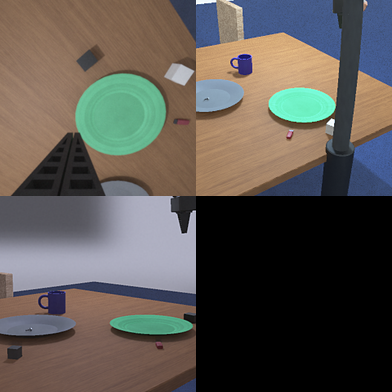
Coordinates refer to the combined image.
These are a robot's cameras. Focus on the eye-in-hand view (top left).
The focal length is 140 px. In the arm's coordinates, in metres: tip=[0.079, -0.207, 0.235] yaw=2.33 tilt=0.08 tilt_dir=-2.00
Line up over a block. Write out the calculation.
Block: at (87, 60)
Going straight down, the gripper lands at: (90, 75)
Gap right in the picture ≈ -0.007 m
Gap up in the picture ≈ 0.039 m
Picture right, in the arm's axes = (cos(yaw), sin(yaw)) = (cos(2.33), sin(2.33)) = (-0.688, 0.725)
Picture up, in the arm's axes = (-sin(yaw), cos(yaw)) = (-0.725, -0.688)
Move = gap right · picture right + gap up · picture up = -0.007 · (-0.688, 0.725) + 0.039 · (-0.725, -0.688) = (-0.023, -0.032) m
Target = tip + move = (0.079, -0.207) + (-0.023, -0.032) = (0.056, -0.239) m
Length of the move = √((-0.023)² + (-0.032)²) = 0.039 m
Already lined up (within 0.02 m)? 0.039 ≥ 0.02, so no
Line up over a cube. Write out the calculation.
Cube: at (179, 73)
Going straight down, the gripper lands at: (90, 75)
Gap right in the picture ≈ 0.212 m
Gap up in the picture ≈ 0.016 m
Picture right, in the arm's axes = (cos(yaw), sin(yaw)) = (cos(2.33), sin(2.33)) = (-0.688, 0.725)
Picture up, in the arm's axes = (-sin(yaw), cos(yaw)) = (-0.725, -0.688)
Move = gap right · picture right + gap up · picture up = 0.212 · (-0.688, 0.725) + 0.016 · (-0.725, -0.688) = (-0.157, 0.143) m
Target = tip + move = (0.079, -0.207) + (-0.157, 0.143) = (-0.078, -0.064) m
Length of the move = √((-0.157)² + 0.143²) = 0.212 m
Already lined up (within 0.02 m)? 0.212 ≥ 0.02, so no
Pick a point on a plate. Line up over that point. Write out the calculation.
Plate: at (120, 114)
Going straight down, the gripper lands at: (90, 75)
Gap right in the picture ≈ 0.091 m
Gap up in the picture ≈ -0.109 m
Picture right, in the arm's axes = (cos(yaw), sin(yaw)) = (cos(2.33), sin(2.33)) = (-0.688, 0.725)
Picture up, in the arm's axes = (-sin(yaw), cos(yaw)) = (-0.725, -0.688)
Move = gap right · picture right + gap up · picture up = 0.091 · (-0.688, 0.725) + (-0.109) · (-0.725, -0.688) = (0.016, 0.141) m
Target = tip + move = (0.079, -0.207) + (0.016, 0.141) = (0.095, -0.066) m
Length of the move = √(0.016² + 0.141²) = 0.142 m
Already lined up (within 0.02 m)? 0.142 ≥ 0.02, so no
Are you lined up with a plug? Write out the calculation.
Plug: at (181, 122)
Going straight down, the gripper lands at: (90, 75)
Gap right in the picture ≈ 0.270 m
Gap up in the picture ≈ -0.125 m
Picture right, in the arm's axes = (cos(yaw), sin(yaw)) = (cos(2.33), sin(2.33)) = (-0.688, 0.725)
Picture up, in the arm's axes = (-sin(yaw), cos(yaw)) = (-0.725, -0.688)
Move = gap right · picture right + gap up · picture up = 0.270 · (-0.688, 0.725) + (-0.125) · (-0.725, -0.688) = (-0.095, 0.282) m
Target = tip + move = (0.079, -0.207) + (-0.095, 0.282) = (-0.016, 0.075) m
Length of the move = √((-0.095)² + 0.282²) = 0.298 m
Lined up (within 0.02 m)? 0.298 ≥ 0.02, so no
